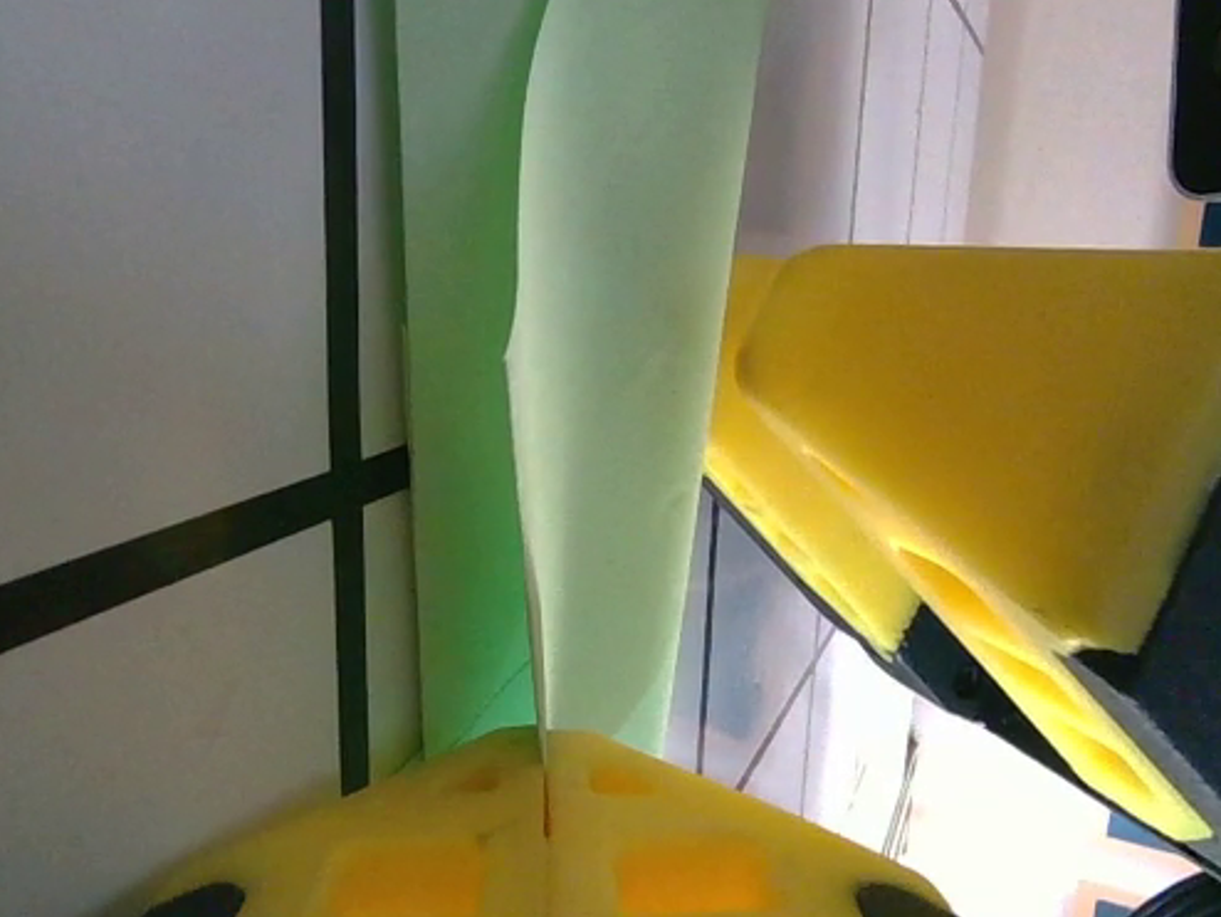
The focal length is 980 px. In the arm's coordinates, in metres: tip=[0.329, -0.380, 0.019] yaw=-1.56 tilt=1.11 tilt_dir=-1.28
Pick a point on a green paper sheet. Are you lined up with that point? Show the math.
Green paper sheet: pixel (599, 320)
Going straight down, the gripper lands at: (441, 751)
Gap right in the image ≈ 0.015 m
Gap up in the image ≈ 0.042 m
Image right, in the arm's axes = (cos(yaw), sin(yaw)) = (cos(-1.56), sin(-1.56)) = (0.011, -1.000)
Image up, in the arm's axes = (-sin(yaw), cos(yaw)) = (1.000, 0.011)
Move = gap right · image right + gap up · image up = 0.015 · (0.011, -1.000) + 0.042 · (1.000, 0.011) = (0.042, -0.015) m
Target = tip + move = (0.329, -0.380) + (0.042, -0.015) = (0.371, -0.395) m
Length of the move = √(0.042² + (-0.015)²) = 0.045 m
Lined up (within 0.02 m)? 0.045 ≥ 0.02, so no
